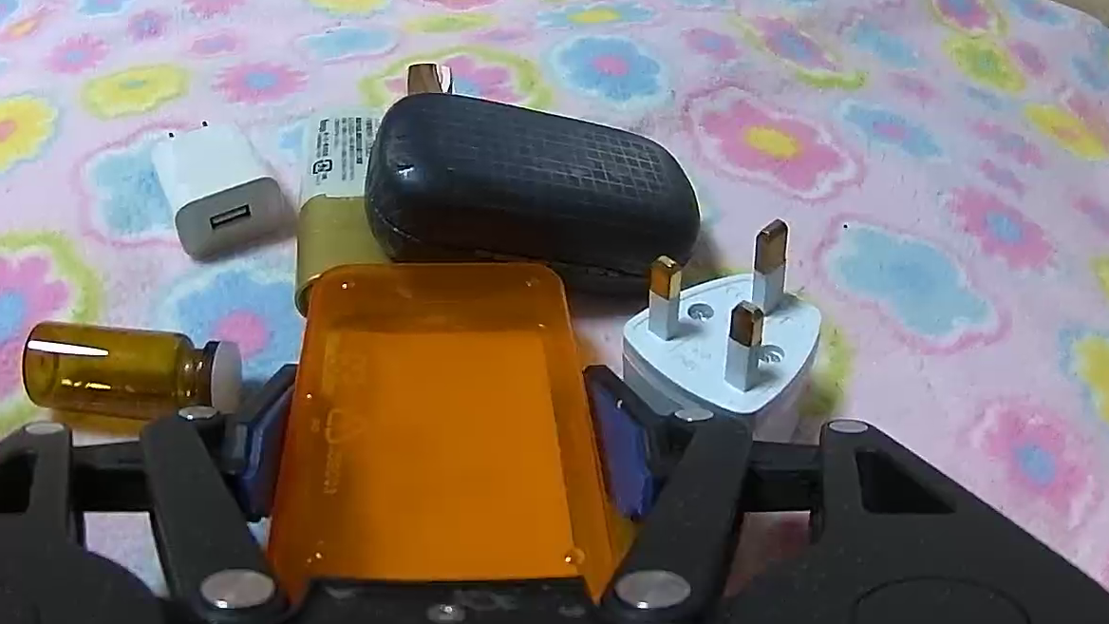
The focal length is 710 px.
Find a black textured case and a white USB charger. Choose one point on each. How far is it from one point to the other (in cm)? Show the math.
Black textured case: pixel (528, 180), depth ≈ 16.3 cm
White USB charger: pixel (223, 188), depth ≈ 19.2 cm
Difference across the image ≈ 8.2 cm
Depth difference = 19.2 - 16.3 = 2.9 cm
Straight-line distance = √(difference across the image² + depth difference²) = √(8.2² + 2.9²) = 8.7 cm
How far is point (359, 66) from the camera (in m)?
0.299
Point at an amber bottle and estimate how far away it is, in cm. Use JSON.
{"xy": [120, 370], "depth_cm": 14.4}
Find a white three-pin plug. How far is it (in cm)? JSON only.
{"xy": [726, 356], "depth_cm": 10.9}
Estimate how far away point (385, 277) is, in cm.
15.4
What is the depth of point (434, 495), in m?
0.116
